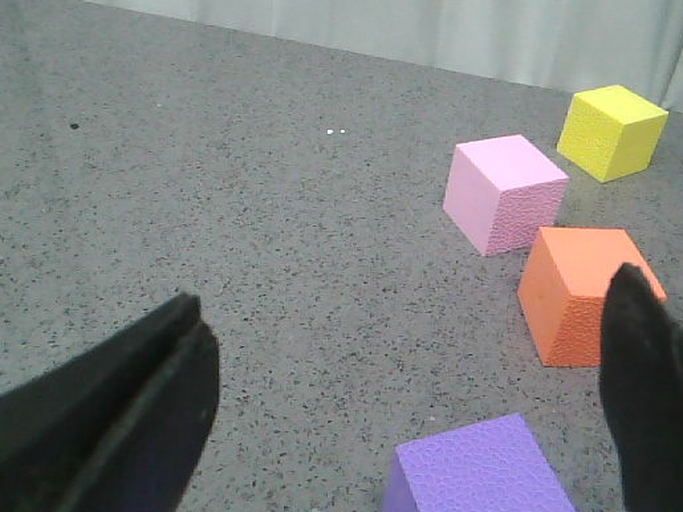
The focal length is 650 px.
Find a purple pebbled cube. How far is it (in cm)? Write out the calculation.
Pixel: (475, 487)
Edges: (389, 482), (558, 482)
Size in pixels = 558 - 389 = 169 px
True size ≈ 6.9 cm
Depth = focal length * true size / size in pixels = 650 * 6.9 / 169 = 26.5 cm
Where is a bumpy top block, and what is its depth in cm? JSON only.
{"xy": [614, 126], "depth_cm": 54.5}
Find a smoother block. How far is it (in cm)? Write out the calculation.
Pixel: (573, 264)
Edges: (592, 228), (592, 365)
Size in pixels = 365 - 228 = 137 px
True size ≈ 8.2 cm
Depth = focal length * true size / size in pixels = 650 * 8.2 / 137 = 38.9 cm
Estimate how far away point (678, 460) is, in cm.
8.6
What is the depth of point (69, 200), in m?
0.446
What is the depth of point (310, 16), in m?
0.703
